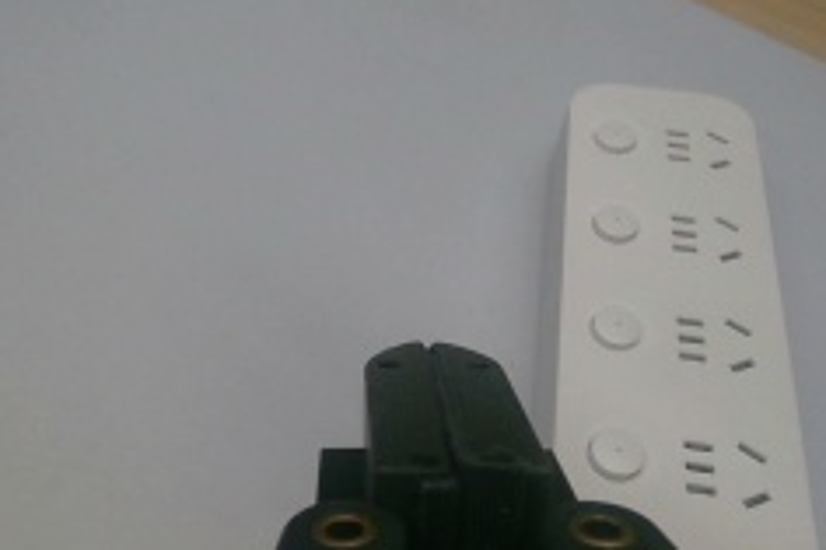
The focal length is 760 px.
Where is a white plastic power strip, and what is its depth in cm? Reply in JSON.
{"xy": [673, 418], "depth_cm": 20.8}
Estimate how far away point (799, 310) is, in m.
0.268
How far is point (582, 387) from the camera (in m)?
0.214
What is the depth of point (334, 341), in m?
0.260
